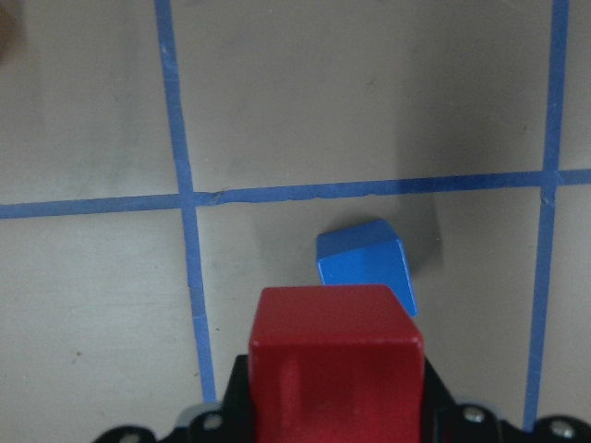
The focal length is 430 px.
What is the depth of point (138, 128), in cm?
27.6
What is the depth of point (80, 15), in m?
0.261
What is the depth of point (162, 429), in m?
0.328
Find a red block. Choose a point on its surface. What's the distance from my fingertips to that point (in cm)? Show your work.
Where the fingertips would meet: pixel (329, 379), depth: about 16.0 cm
Red block: pixel (337, 359), depth: about 11.9 cm
Ahead = object depth - fingertip depth = 11.9 - 16.0 = -4.1 cm
Right of the fingertips: about -0.1 cm
Down from the fingertips: about -2.1 cm
Distance = sqrt(ahead^2 + right^2 + down^2) = sqrt((-4.1)^2 + (-0.1)^2 + (-2.1)^2) = 4.6 cm
